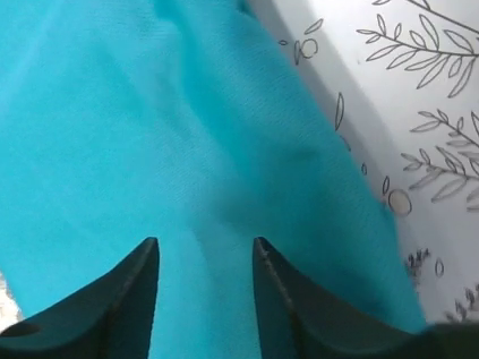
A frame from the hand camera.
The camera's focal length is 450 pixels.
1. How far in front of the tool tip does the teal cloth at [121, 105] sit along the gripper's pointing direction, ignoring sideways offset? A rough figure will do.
The teal cloth at [121, 105] is 5 centimeters ahead.
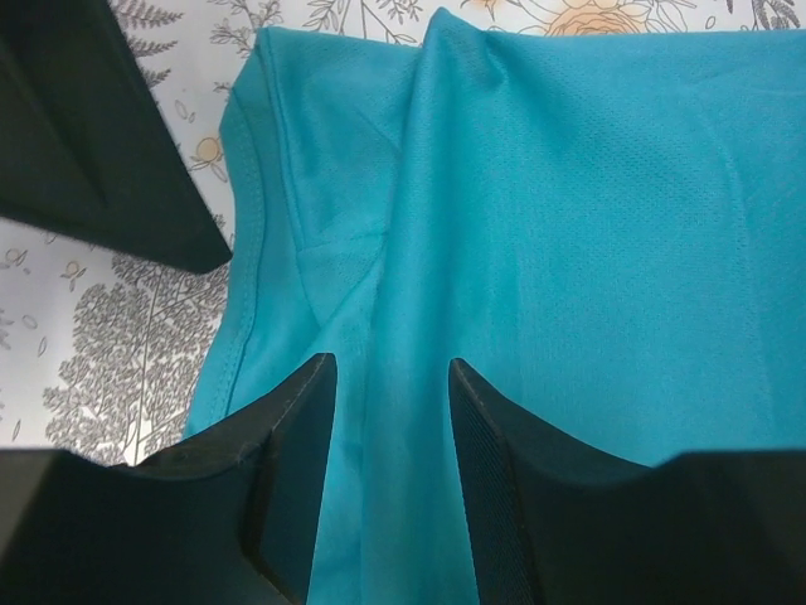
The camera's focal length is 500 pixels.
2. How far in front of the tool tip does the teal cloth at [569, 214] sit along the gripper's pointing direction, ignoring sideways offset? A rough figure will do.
The teal cloth at [569, 214] is 5 centimeters ahead.
